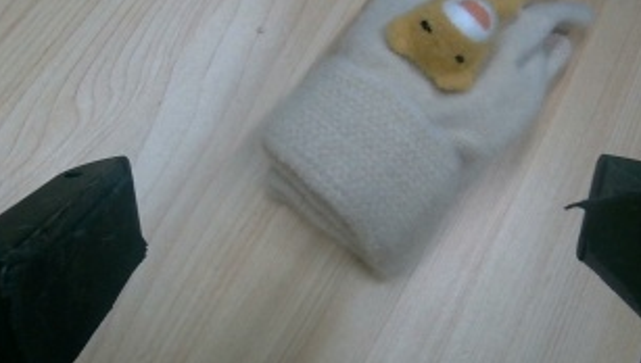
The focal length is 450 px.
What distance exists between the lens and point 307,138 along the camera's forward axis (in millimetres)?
178

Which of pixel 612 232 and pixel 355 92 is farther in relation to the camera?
pixel 355 92

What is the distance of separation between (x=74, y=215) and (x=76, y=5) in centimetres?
19.7

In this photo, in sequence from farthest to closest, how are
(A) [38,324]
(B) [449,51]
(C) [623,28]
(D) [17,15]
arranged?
1. (C) [623,28]
2. (D) [17,15]
3. (B) [449,51]
4. (A) [38,324]

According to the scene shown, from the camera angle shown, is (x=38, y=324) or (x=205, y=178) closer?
(x=38, y=324)

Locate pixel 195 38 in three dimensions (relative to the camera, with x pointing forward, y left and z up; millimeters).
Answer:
(224, 62, 71)

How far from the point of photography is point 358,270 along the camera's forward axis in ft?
0.65

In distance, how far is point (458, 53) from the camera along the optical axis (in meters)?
0.17

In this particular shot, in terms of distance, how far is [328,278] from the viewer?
19.6 cm

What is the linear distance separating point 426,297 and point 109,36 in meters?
0.19

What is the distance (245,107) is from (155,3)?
0.241 feet

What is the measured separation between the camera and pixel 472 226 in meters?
0.21

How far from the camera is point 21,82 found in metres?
0.21

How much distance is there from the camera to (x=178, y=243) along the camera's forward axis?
0.19 meters

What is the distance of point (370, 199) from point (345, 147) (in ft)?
0.08

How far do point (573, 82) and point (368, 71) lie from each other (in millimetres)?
133

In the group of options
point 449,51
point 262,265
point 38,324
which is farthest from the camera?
point 262,265

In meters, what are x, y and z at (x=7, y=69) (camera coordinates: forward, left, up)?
(0.208, 0.144, 0.051)

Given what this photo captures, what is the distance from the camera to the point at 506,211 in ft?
0.70

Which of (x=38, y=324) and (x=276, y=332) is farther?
(x=276, y=332)

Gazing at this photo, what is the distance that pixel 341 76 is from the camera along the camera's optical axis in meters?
0.18

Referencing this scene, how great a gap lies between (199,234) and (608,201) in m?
0.16

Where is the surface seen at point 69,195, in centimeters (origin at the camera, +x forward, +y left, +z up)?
(7.3, 4.0, -0.2)
